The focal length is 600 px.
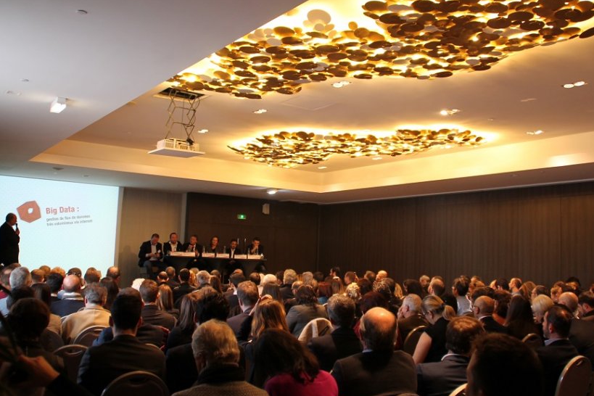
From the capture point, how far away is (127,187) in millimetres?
17587

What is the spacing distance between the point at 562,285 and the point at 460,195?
675 cm

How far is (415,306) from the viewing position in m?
6.13

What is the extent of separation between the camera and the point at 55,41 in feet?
18.6

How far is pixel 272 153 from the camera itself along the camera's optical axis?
1339 cm

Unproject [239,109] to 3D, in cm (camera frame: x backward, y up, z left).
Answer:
(-1013, 148, 96)

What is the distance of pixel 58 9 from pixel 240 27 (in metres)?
1.45

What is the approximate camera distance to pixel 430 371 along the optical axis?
3.53 meters

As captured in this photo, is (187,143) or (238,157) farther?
(238,157)

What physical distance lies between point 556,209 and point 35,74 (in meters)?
11.2

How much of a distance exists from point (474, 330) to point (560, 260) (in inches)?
430

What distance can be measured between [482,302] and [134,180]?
12151 millimetres

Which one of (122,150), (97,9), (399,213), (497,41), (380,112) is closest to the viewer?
(97,9)

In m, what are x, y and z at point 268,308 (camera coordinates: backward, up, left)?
(-4.32, -0.79, 0.20)

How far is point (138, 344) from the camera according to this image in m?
3.56

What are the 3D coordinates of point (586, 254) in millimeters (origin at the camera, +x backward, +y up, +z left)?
(-12795, -1232, -6255)

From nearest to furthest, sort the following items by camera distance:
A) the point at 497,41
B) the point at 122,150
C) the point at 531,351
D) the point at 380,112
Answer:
the point at 531,351
the point at 497,41
the point at 380,112
the point at 122,150

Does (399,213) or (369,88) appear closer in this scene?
(369,88)

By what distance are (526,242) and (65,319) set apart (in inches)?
450

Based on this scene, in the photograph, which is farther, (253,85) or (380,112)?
(380,112)

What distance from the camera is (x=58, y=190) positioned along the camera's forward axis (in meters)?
16.5

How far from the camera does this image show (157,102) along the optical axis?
9831mm

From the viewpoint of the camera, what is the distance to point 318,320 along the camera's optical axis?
5382mm
